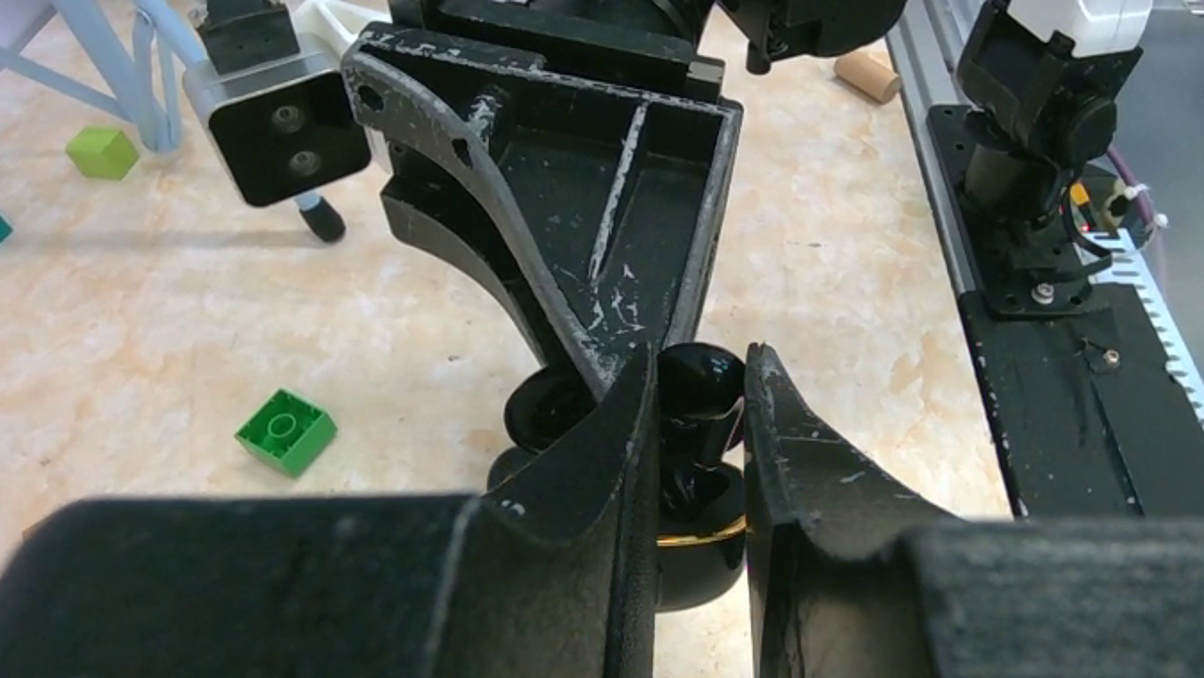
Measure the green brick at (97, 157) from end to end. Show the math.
Physical span ≈ 4.0 cm
Edges: (82, 173), (124, 132)
Apparent span = √((124 - 82)² + (173 - 132)²) = 59 px
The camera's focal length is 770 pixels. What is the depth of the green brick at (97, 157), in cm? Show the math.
Depth = focal length × physical span / apparent span = 770 × 4.0 / 59 = 52.2 cm
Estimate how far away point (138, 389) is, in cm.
42.1
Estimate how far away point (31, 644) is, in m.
0.030
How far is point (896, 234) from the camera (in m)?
0.520
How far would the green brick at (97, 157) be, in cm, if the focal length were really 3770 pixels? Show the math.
Depth = focal length × physical span / apparent span = 3770 × 4.0 / 59 = 255.6 cm
